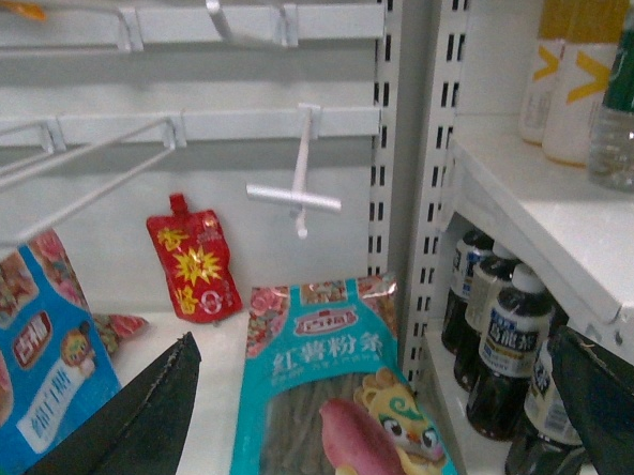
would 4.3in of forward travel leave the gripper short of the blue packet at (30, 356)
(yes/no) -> Yes
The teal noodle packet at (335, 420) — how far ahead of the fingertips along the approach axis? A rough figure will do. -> 18cm forward.
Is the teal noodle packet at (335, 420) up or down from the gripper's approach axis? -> Down.
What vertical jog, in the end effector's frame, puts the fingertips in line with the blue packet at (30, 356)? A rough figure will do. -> 14cm down.
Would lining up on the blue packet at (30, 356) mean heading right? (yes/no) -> No
